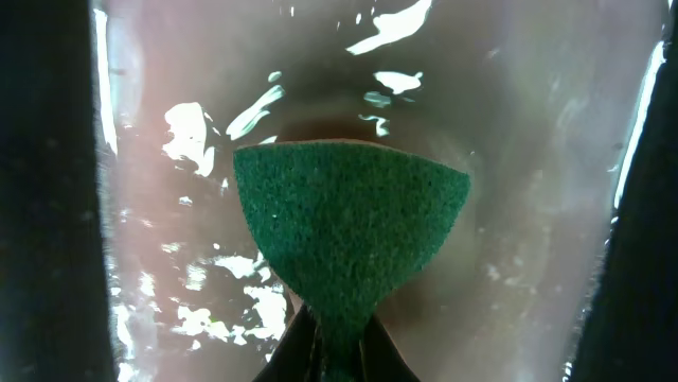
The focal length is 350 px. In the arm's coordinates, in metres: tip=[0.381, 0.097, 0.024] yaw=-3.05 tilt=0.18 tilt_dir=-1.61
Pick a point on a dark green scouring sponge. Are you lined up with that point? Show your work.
Dark green scouring sponge: pixel (352, 203)
Going straight down, the gripper lands at: (335, 315)
Gap right in the image ~ 0.003 m
Gap up in the image ~ 0.036 m
Image right, in the arm's axes = (cos(yaw), sin(yaw)) = (cos(-3.05), sin(-3.05)) = (-0.996, -0.091)
Image up, in the arm's axes = (-sin(yaw), cos(yaw)) = (0.091, -0.996)
Move = gap right * image right + gap up * image up = 0.003 * (-0.996, -0.091) + 0.036 * (0.091, -0.996) = (0.000, -0.036) m
Target = tip + move = (0.381, 0.097) + (0.000, -0.036) = (0.381, 0.061) m
Length of the move = sqrt(0.000**2 + (-0.036)**2) = 0.036 m
Lined up (within 0.02 m)? 0.036 >= 0.02, so no
